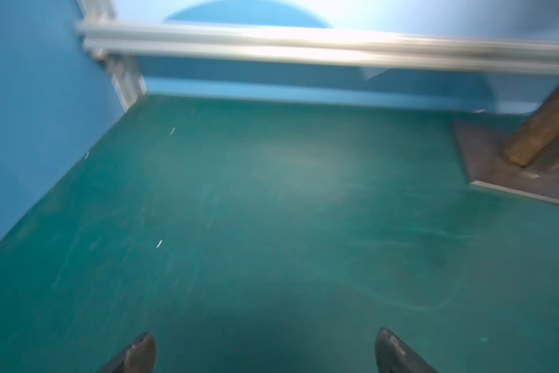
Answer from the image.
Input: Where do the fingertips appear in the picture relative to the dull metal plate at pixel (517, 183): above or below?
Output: below
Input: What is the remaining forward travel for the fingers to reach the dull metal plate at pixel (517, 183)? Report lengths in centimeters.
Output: roughly 17 cm
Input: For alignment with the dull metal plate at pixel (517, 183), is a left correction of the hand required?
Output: no
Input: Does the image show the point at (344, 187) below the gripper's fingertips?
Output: no
